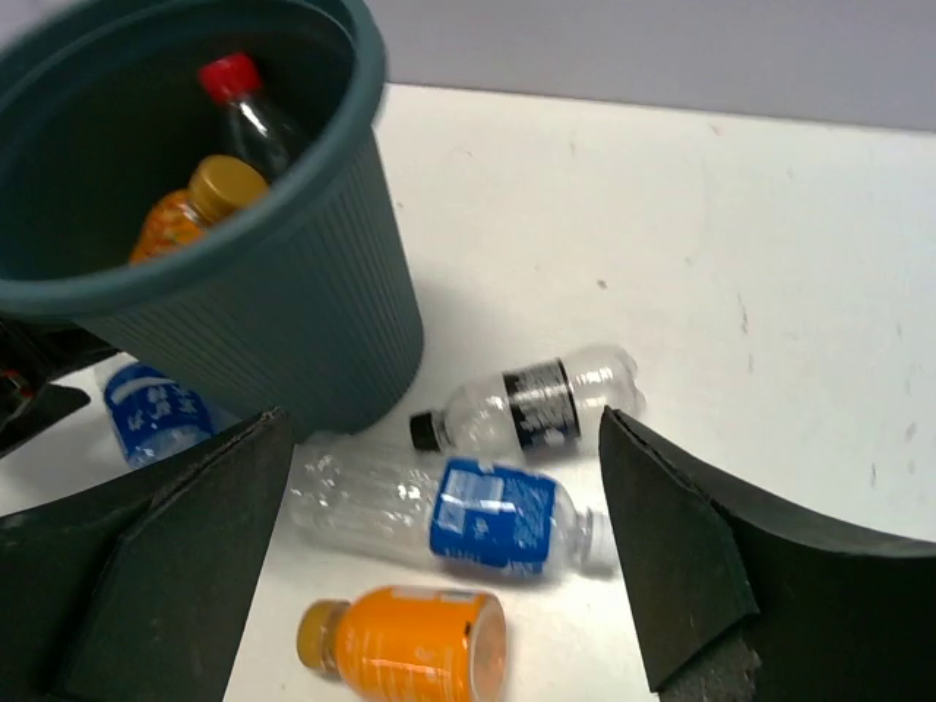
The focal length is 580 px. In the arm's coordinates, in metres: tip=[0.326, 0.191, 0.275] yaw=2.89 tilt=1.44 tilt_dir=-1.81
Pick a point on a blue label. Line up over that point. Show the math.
Blue label: at (492, 515)
Going straight down, the gripper lands at: (521, 594)
Error right in the picture ≈ -0.010 m
Error up in the picture ≈ 0.032 m
Picture right, in the arm's axes = (cos(yaw), sin(yaw)) = (cos(2.89), sin(2.89)) = (-0.969, 0.249)
Picture up, in the arm's axes = (-sin(yaw), cos(yaw)) = (-0.249, -0.969)
Move = error right × picture right + error up × picture up = -0.010 × (-0.969, 0.249) + 0.032 × (-0.249, -0.969) = (0.002, -0.033) m
Goal = tip + move = (0.326, 0.191) + (0.002, -0.033) = (0.328, 0.158) m
Distance to move = √(0.002² + (-0.033)²) = 0.033 m
Lined up already (within 0.02 m)? 0.033 ≥ 0.02, so no
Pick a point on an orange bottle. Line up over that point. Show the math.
Orange bottle: at (424, 644)
Going straight down, the gripper lands at: (521, 594)
Error right in the picture ≈ -0.046 m
Error up in the picture ≈ -0.035 m
Picture right, in the arm's axes = (cos(yaw), sin(yaw)) = (cos(2.89), sin(2.89)) = (-0.969, 0.249)
Picture up, in the arm's axes = (-sin(yaw), cos(yaw)) = (-0.249, -0.969)
Move = error right × picture right + error up × picture up = -0.046 × (-0.969, 0.249) + (-0.035) × (-0.249, -0.969) = (0.053, 0.022) m
Goal = tip + move = (0.326, 0.191) + (0.053, 0.022) = (0.379, 0.213) m
Distance to move = √(0.053² + 0.022²) = 0.057 m
Lined up already (within 0.02 m)? 0.057 ≥ 0.02, so no
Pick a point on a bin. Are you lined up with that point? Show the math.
Bin: at (287, 310)
Going straight down, the gripper lands at: (521, 594)
Error right in the picture ≈ -0.095 m
Error up in the picture ≈ 0.101 m
Picture right, in the arm's axes = (cos(yaw), sin(yaw)) = (cos(2.89), sin(2.89)) = (-0.969, 0.249)
Picture up, in the arm's axes = (-sin(yaw), cos(yaw)) = (-0.249, -0.969)
Move = error right × picture right + error up × picture up = -0.095 × (-0.969, 0.249) + 0.101 × (-0.249, -0.969) = (0.067, -0.122) m
Goal = tip + move = (0.326, 0.191) + (0.067, -0.122) = (0.393, 0.069) m
Distance to move = √(0.067² + (-0.122)²) = 0.139 m
Lined up (within 0.02 m)? 0.139 ≥ 0.02, so no
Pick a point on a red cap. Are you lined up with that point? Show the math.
Red cap: at (228, 79)
Going straight down, the gripper lands at: (521, 594)
Error right in the picture ≈ -0.144 m
Error up in the picture ≈ 0.252 m
Picture right, in the arm's axes = (cos(yaw), sin(yaw)) = (cos(2.89), sin(2.89)) = (-0.969, 0.249)
Picture up, in the arm's axes = (-sin(yaw), cos(yaw)) = (-0.249, -0.969)
Move = error right × picture right + error up × picture up = -0.144 × (-0.969, 0.249) + 0.252 × (-0.249, -0.969) = (0.077, -0.280) m
Goal = tip + move = (0.326, 0.191) + (0.077, -0.280) = (0.403, -0.089) m
Distance to move = √(0.077² + (-0.280)²) = 0.290 m
Lined up (within 0.02 m)? 0.290 ≥ 0.02, so no
